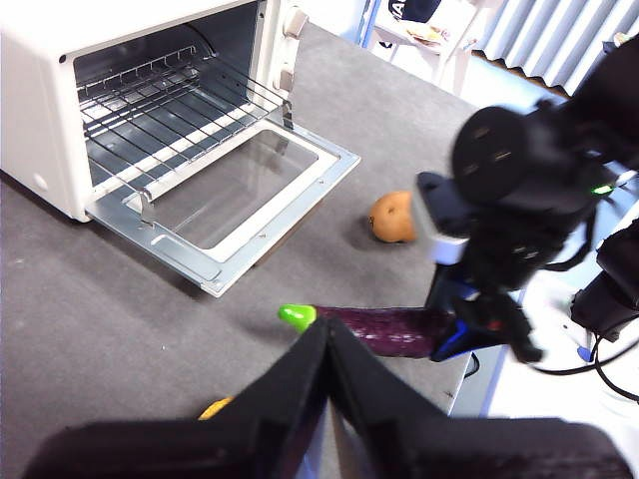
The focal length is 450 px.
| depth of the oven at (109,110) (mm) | 562 |
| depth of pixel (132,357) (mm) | 392 |
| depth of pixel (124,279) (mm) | 440 |
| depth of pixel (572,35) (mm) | 2739 |
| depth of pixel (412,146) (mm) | 733 |
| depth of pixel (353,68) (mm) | 867 |
